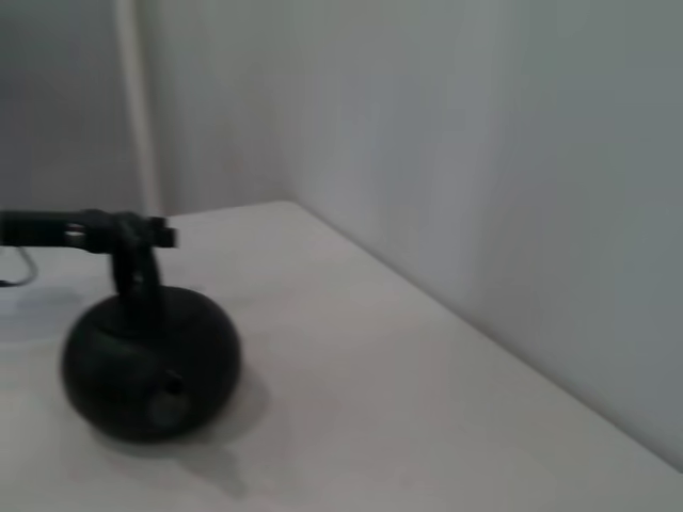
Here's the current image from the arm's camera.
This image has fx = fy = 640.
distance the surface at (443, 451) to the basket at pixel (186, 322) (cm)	basket not found
pale wall visible	1
